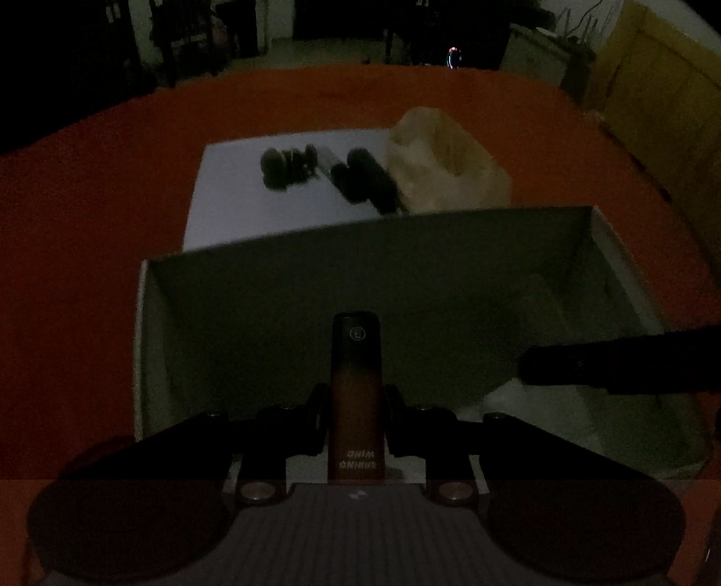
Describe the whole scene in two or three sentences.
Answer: In a dimly lit room, a black gripper holds an upright object that fades from black to orange-brown, above an open, pale box. The box sits on a red-orange surface, and another dark arm reaches in from the right. Beyond the box are a white sheet with several dark items on it and a crumpled beige bag-like object.
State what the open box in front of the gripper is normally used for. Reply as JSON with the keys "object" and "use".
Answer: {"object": "open box", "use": "storing or carrying items"}
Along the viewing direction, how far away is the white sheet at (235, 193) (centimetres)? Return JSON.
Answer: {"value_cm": 33.9}
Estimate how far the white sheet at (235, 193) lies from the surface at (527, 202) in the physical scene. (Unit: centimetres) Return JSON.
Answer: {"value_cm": 38.1}
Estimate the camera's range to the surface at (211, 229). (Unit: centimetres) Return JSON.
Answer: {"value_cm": 31.0}
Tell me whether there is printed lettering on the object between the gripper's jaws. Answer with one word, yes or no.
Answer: Yes
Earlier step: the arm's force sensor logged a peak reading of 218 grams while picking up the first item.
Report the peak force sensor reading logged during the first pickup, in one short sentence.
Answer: The peak reading was 218 grams.
